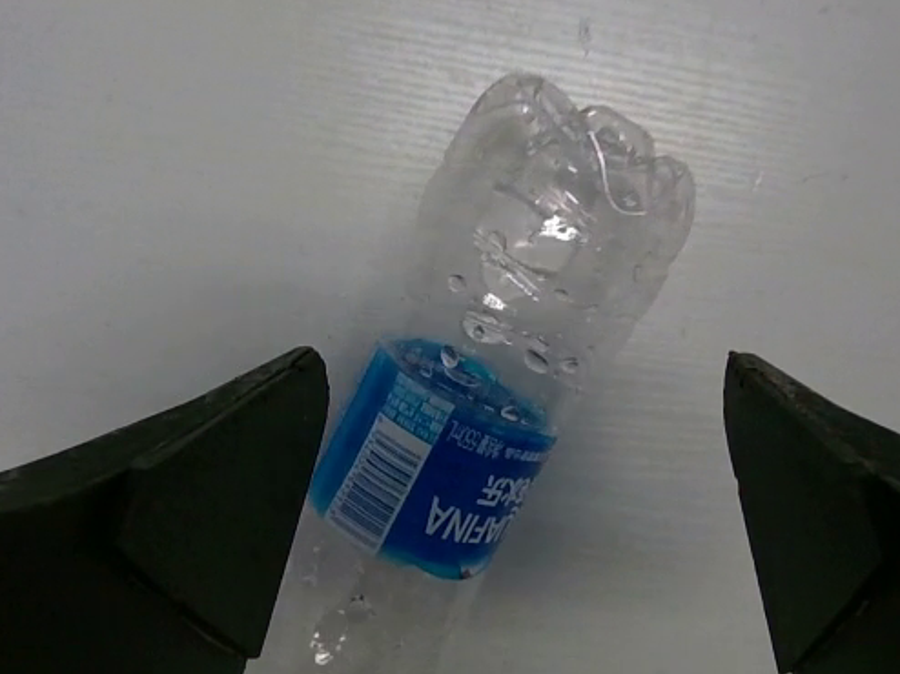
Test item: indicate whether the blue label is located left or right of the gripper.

left

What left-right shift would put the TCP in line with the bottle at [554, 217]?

0.007 meters to the right

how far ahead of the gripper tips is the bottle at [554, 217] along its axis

approx. 0.081 meters

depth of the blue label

approx. 0.169 meters

